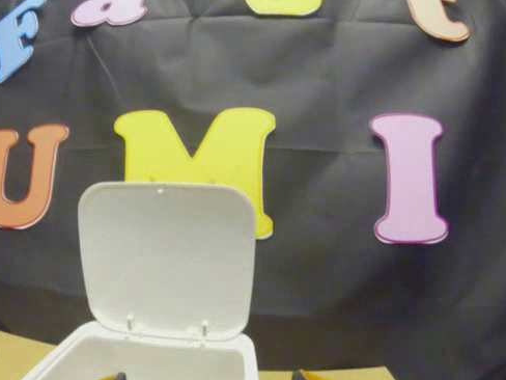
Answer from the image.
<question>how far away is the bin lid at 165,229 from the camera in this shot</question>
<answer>About 33.9 centimeters from the camera.</answer>
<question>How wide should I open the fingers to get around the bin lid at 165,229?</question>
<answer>That'd be about 19.1 centimeters.</answer>
